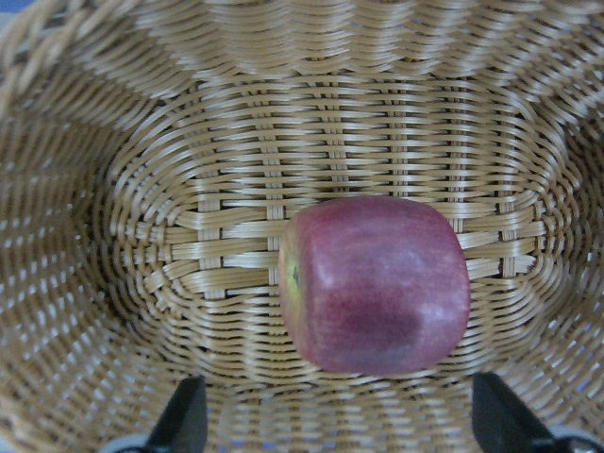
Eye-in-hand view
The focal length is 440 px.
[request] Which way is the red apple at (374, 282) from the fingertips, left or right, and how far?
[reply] About 0.014 meters right, I think.
